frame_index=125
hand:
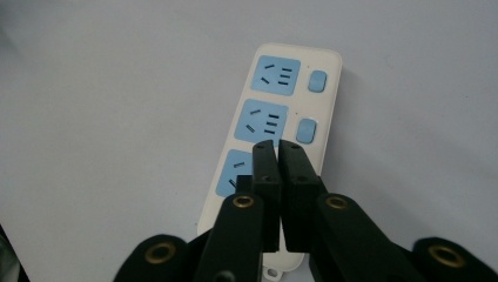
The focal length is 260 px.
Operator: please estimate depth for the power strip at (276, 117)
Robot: Around 186 millimeters.
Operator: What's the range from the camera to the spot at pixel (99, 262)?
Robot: Around 200 millimeters.
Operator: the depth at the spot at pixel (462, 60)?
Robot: Around 209 millimeters.
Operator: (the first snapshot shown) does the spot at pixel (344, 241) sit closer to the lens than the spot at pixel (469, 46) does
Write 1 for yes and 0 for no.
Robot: 1
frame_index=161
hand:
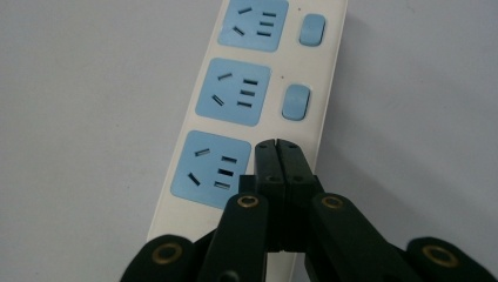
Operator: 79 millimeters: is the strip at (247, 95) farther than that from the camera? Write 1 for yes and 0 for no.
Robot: 1
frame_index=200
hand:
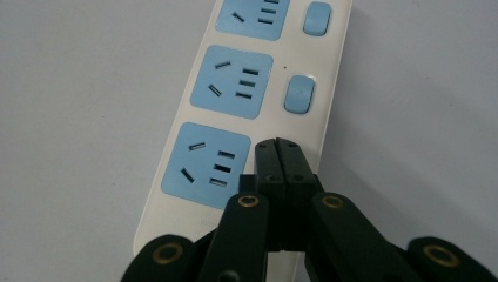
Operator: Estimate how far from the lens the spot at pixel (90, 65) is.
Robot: Around 167 millimeters.
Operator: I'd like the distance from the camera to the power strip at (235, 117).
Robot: Around 116 millimeters.
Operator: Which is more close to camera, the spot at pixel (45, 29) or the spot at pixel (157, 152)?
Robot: The spot at pixel (157, 152).
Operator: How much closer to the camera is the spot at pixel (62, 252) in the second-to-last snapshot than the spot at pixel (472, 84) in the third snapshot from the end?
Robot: 44 millimeters.
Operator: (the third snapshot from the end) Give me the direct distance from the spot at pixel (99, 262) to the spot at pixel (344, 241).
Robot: Around 213 millimeters.
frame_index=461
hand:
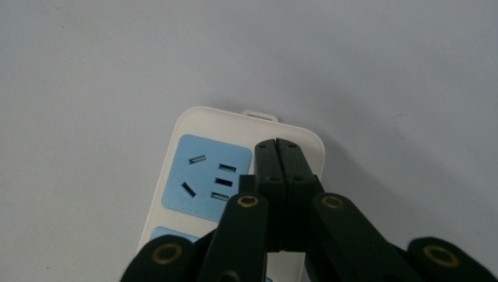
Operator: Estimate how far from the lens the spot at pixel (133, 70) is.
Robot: Around 157 millimeters.
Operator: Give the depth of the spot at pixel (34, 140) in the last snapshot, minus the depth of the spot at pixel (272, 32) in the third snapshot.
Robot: 30 millimeters.
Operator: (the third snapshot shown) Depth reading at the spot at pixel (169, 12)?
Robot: Around 170 millimeters.
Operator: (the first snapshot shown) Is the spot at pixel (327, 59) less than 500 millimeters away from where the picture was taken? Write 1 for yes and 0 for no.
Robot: 1
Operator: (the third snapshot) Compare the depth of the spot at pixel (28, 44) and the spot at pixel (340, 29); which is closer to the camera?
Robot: The spot at pixel (340, 29).
